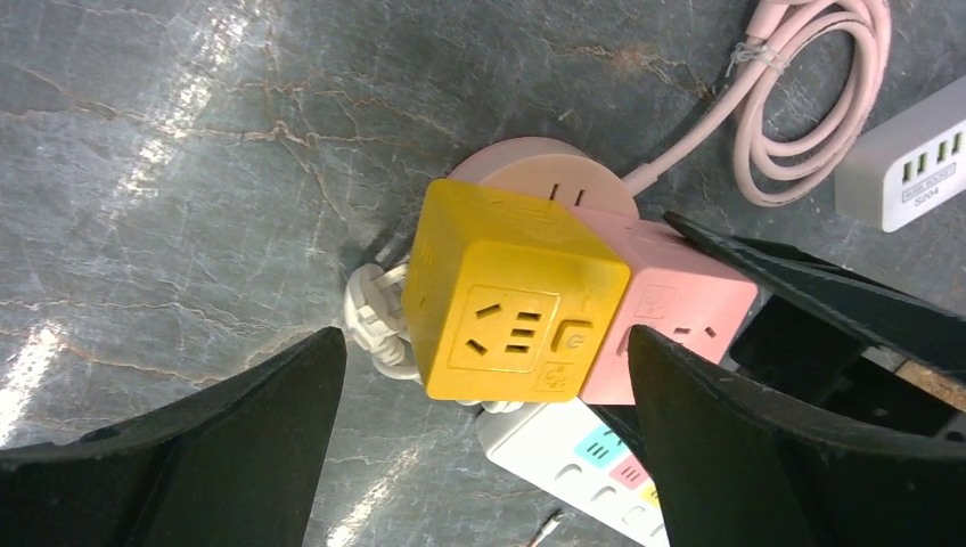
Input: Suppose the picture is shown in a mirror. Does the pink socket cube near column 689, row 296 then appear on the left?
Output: Yes.
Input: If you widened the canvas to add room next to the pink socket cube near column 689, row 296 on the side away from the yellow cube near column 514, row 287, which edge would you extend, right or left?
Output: Right.
